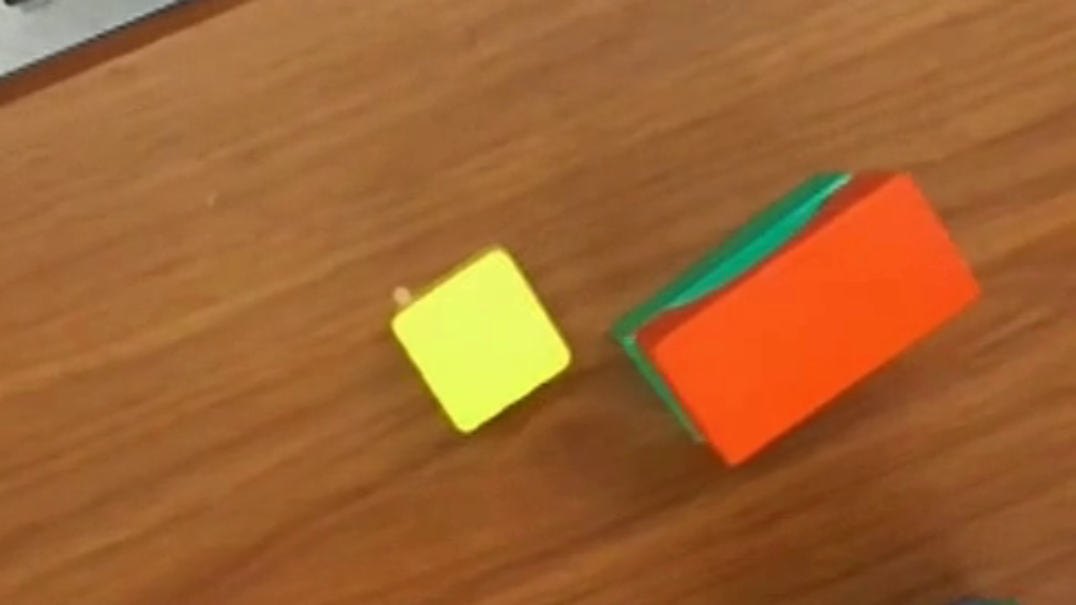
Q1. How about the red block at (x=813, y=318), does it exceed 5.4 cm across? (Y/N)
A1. N

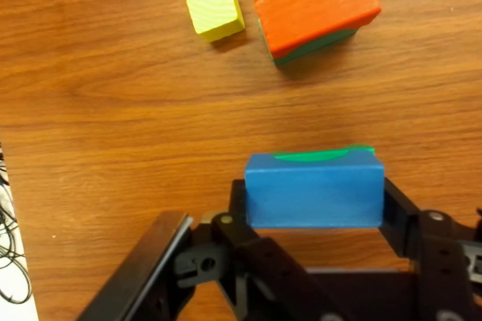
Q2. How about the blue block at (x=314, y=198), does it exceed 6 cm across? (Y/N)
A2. N

